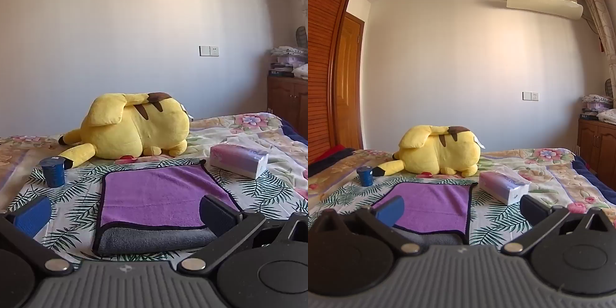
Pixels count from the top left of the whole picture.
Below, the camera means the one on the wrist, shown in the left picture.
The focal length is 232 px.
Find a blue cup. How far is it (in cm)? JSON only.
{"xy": [53, 172], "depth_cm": 54.6}
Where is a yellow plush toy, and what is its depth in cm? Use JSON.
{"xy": [134, 127], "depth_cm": 76.0}
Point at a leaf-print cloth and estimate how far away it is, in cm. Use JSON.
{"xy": [75, 202], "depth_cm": 49.4}
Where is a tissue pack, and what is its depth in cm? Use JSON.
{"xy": [240, 160], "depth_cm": 54.6}
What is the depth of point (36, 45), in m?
1.567
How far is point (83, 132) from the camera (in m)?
0.766
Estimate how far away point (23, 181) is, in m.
0.619
